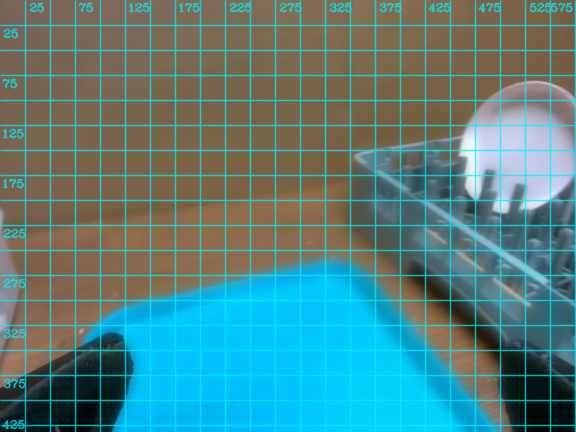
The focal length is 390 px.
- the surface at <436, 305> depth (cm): 43
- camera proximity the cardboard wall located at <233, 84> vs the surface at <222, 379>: surface at <222, 379>
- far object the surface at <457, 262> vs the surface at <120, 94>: surface at <120, 94>
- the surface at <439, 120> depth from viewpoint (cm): 73
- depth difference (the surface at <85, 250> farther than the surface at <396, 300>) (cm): 11
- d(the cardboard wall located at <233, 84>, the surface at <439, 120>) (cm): 40
